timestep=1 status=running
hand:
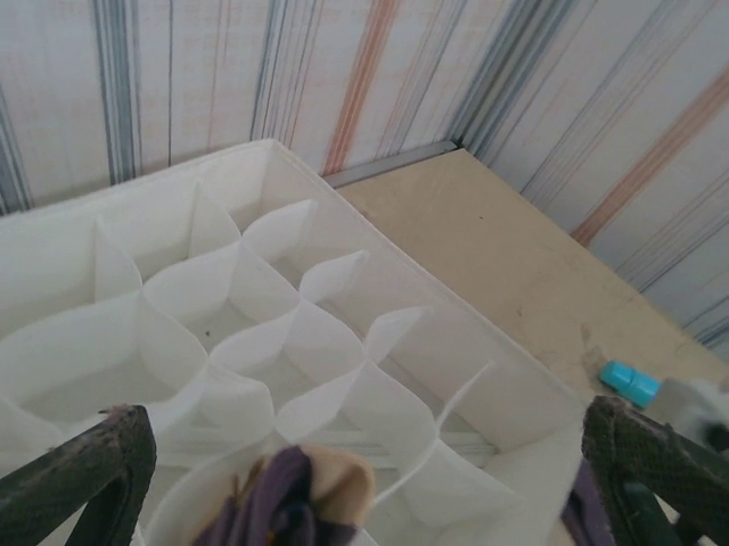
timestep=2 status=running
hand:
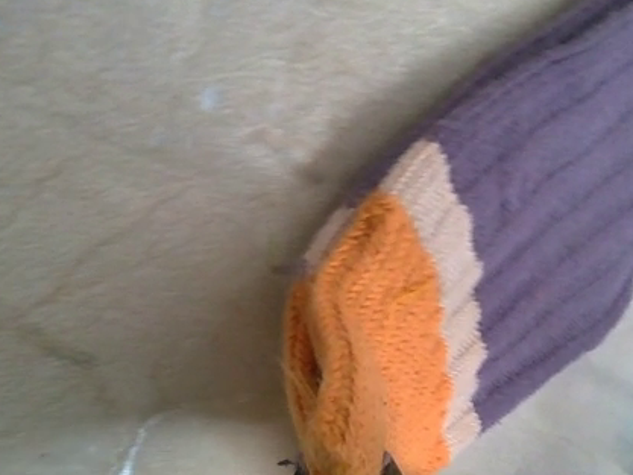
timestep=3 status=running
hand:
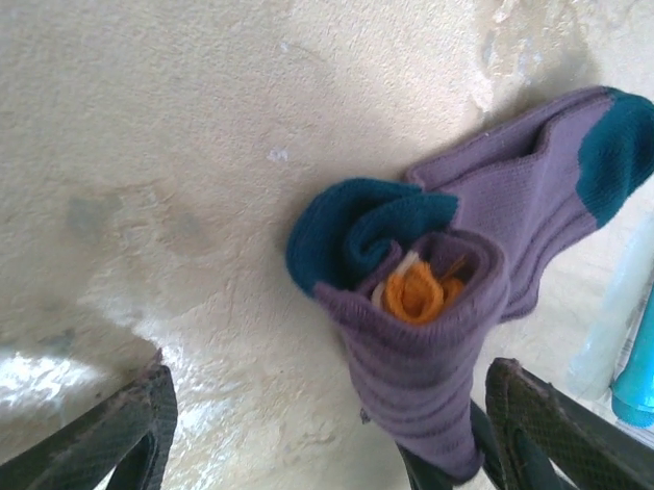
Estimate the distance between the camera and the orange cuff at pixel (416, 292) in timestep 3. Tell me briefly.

Estimated at 0.099 m.

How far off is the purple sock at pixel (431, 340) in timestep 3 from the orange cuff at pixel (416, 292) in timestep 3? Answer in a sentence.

My estimate is 0.014 m.

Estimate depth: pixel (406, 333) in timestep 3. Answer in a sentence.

I'd say 0.088 m.

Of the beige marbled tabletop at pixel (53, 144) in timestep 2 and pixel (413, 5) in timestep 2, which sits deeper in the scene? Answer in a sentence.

Pixel (413, 5) in timestep 2, it's more distant.

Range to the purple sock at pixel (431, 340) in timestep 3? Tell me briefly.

Around 0.089 m.

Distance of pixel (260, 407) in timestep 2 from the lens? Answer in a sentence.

I'd estimate 0.105 m.

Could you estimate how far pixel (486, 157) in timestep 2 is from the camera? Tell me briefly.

About 0.096 m from the camera.

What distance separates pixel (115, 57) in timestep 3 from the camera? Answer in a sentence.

I'd say 0.072 m.

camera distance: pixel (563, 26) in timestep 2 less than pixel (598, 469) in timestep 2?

Yes.

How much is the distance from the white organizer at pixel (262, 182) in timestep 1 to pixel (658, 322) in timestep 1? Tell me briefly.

Just about 0.536 m.

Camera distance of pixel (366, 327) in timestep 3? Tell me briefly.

0.091 m from the camera.

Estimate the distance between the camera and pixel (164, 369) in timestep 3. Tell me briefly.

0.091 m, roughly.

